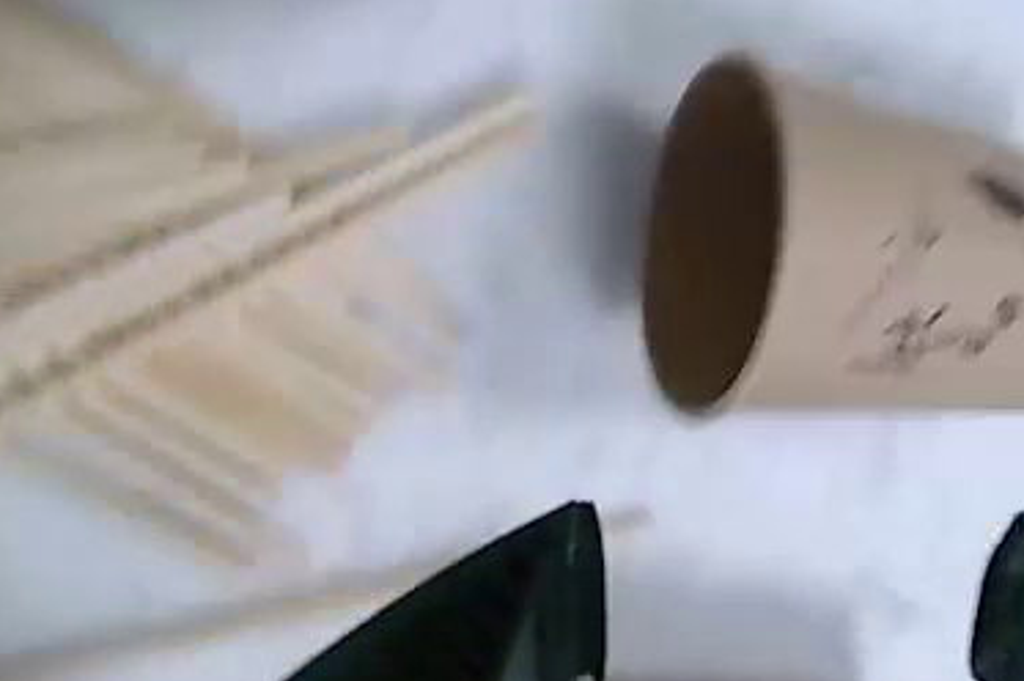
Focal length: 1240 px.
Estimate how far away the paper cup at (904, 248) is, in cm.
22.5
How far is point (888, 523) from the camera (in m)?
0.29
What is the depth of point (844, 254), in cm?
20.3
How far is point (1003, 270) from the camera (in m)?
0.22
